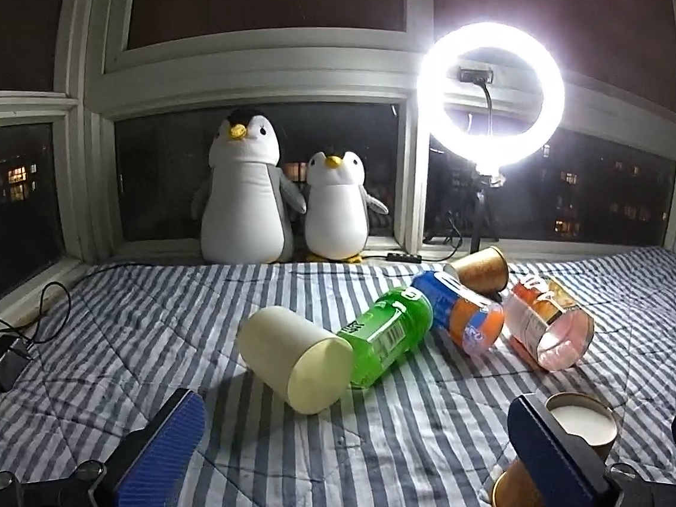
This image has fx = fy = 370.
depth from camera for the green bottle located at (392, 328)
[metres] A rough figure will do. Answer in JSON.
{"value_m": 0.35}
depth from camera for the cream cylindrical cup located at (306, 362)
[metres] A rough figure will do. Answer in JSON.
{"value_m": 0.29}
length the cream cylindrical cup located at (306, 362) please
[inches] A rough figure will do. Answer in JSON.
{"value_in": 4}
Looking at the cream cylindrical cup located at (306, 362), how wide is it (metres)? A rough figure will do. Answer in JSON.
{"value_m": 0.07}
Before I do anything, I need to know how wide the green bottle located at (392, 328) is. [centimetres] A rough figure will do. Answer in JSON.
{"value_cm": 6}
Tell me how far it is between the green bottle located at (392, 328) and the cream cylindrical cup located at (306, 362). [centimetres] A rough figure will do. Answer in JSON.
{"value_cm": 10}
